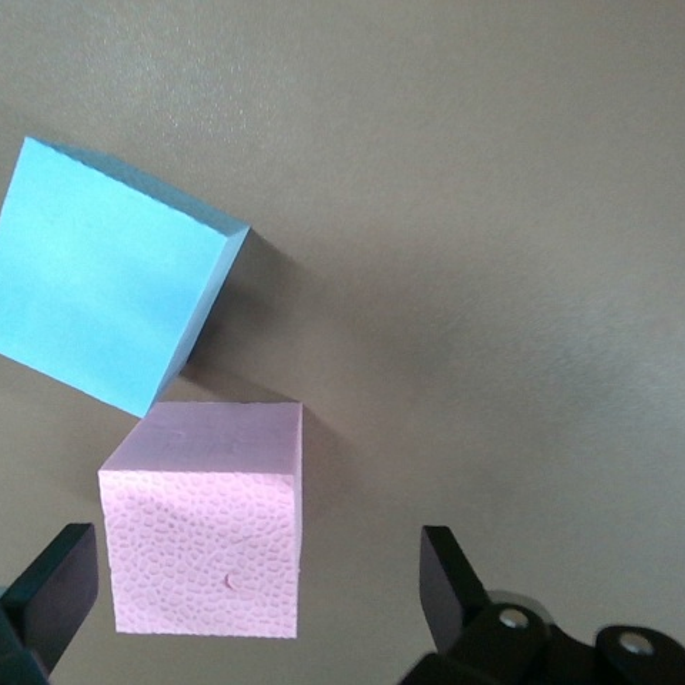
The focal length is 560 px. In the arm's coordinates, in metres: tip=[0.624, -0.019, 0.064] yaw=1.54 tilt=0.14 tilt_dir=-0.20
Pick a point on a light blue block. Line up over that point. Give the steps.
Light blue block: pixel (109, 263)
Where the gripper would land: (260, 541)
Error right in the picture ≈ -0.040 m
Error up in the picture ≈ 0.087 m
Picture right, in the arm's axes = (cos(yaw), sin(yaw)) = (cos(1.54), sin(1.54)) = (0.031, 1.000)
Picture up, in the arm's axes = (-sin(yaw), cos(yaw)) = (-1.000, 0.031)
Move = error right · picture right + error up · picture up = -0.040 · (0.031, 1.000) + 0.087 · (-1.000, 0.031) = (-0.088, -0.037) m
New position = tip + move = (0.624, -0.019) + (-0.088, -0.037) = (0.536, -0.056) m
Distance to move = √((-0.088)² + (-0.037)²) = 0.095 m
Lined up to begin with (within 0.02 m)? 0.095 ≥ 0.02, so no
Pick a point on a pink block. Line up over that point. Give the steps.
Pink block: pixel (200, 485)
Where the gripper would land: (260, 541)
Error right in the picture ≈ -0.018 m
Error up in the picture ≈ 0.019 m
Picture right, in the arm's axes = (cos(yaw), sin(yaw)) = (cos(1.54), sin(1.54)) = (0.031, 1.000)
Picture up, in the arm's axes = (-sin(yaw), cos(yaw)) = (-1.000, 0.031)
Move = error right · picture right + error up · picture up = -0.018 · (0.031, 1.000) + 0.019 · (-1.000, 0.031) = (-0.020, -0.017) m
New position = tip + move = (0.624, -0.019) + (-0.020, -0.017) = (0.604, -0.036) m
Distance to move = √((-0.020)² + (-0.017)²) = 0.026 m
Lined up to begin with (within 0.02 m)? 0.026 ≥ 0.02, so no
